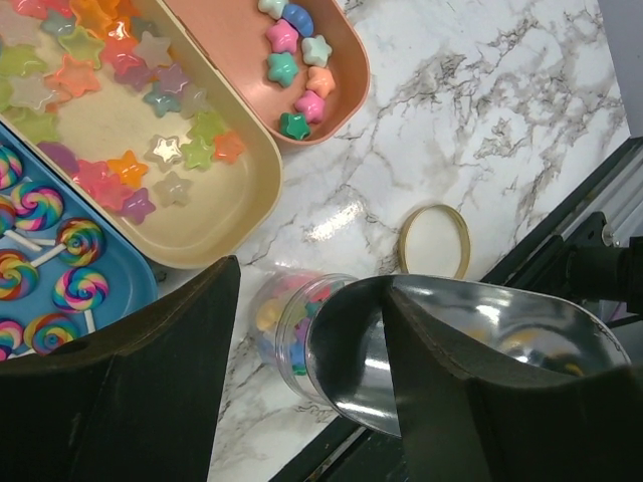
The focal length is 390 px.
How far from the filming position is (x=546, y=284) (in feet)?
1.49

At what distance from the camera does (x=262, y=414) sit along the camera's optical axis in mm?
288

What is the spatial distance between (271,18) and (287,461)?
0.33m

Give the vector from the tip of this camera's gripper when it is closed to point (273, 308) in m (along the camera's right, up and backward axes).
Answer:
(-0.027, -0.023, -0.115)

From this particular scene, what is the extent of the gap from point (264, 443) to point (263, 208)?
0.571 feet

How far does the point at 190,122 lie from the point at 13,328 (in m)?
0.15

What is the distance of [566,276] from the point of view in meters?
0.47

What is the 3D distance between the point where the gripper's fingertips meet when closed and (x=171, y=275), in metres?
0.14

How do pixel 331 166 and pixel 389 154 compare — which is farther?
pixel 389 154

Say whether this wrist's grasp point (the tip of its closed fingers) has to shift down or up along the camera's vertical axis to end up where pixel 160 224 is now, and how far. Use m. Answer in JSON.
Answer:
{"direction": "up", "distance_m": 0.032}

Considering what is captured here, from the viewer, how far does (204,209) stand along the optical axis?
25.8 cm

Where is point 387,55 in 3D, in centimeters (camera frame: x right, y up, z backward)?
(5.5, 16.7, -34.2)

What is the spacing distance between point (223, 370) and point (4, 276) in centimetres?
15.1

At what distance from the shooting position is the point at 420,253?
36.2cm

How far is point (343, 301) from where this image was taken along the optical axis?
0.468 ft

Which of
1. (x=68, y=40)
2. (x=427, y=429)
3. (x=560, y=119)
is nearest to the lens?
(x=427, y=429)

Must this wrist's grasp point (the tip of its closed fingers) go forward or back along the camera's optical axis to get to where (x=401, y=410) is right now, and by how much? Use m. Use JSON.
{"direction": "back", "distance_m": 0.035}

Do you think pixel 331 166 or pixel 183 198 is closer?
pixel 183 198

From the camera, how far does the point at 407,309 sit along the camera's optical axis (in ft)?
0.38

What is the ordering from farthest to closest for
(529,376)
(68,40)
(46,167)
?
1. (68,40)
2. (46,167)
3. (529,376)

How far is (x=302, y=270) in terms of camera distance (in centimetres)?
30.2

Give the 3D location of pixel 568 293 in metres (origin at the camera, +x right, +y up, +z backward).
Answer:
(0.296, -0.058, -0.473)

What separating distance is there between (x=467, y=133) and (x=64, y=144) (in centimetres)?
34.5

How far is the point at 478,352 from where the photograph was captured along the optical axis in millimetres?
84

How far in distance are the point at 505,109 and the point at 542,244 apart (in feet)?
0.53

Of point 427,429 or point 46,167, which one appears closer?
point 427,429

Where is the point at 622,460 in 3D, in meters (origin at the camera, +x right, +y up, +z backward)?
(0.027, -0.020, -0.036)
